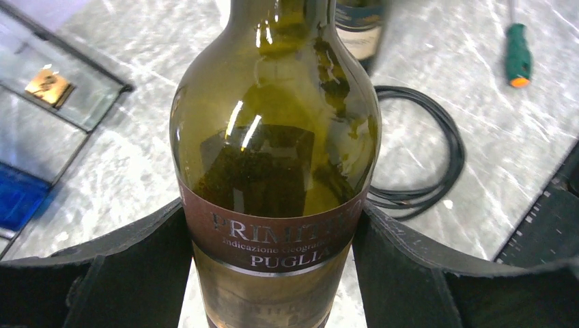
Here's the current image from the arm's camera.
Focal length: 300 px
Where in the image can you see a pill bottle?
No pill bottle in view, so I can't say.
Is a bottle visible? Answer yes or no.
yes
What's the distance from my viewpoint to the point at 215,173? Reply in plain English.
The range from the camera to the point at 215,173 is 8.1 cm.
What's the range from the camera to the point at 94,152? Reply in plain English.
The photo places the point at 94,152 at a depth of 41.9 cm.
